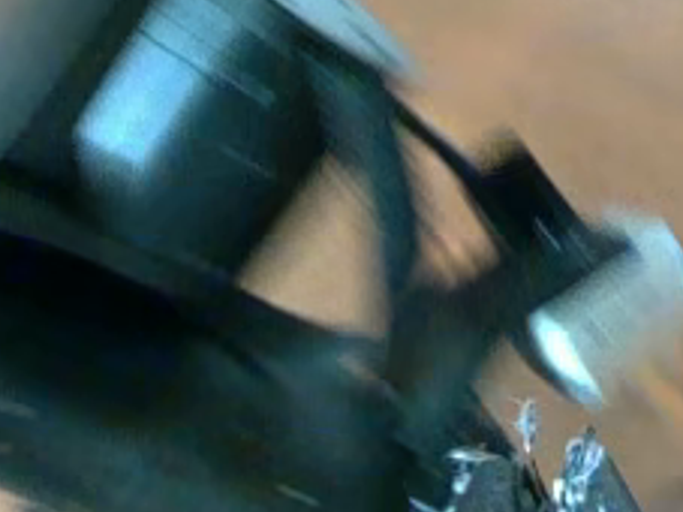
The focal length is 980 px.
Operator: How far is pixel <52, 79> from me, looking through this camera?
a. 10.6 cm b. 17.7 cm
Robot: b
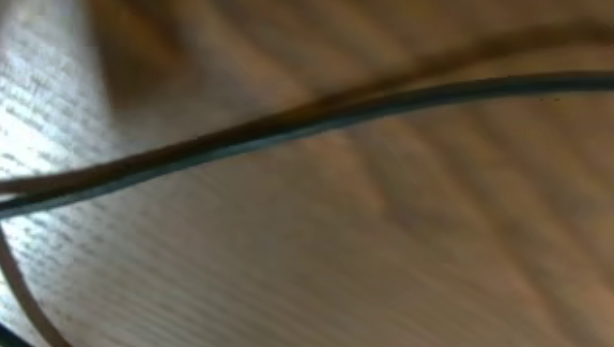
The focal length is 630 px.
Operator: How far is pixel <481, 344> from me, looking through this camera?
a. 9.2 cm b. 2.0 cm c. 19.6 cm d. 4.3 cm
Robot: c
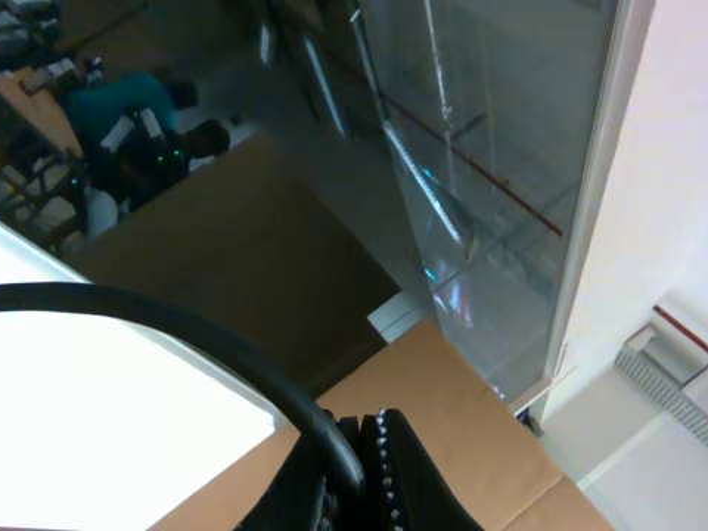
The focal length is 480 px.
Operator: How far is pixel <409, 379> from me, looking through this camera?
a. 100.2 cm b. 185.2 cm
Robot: a
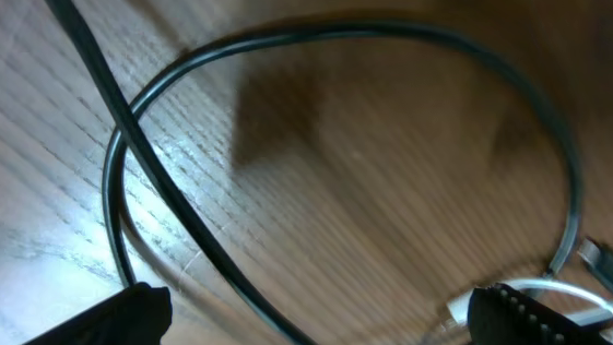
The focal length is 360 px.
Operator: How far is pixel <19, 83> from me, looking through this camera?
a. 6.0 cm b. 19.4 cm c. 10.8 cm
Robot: c
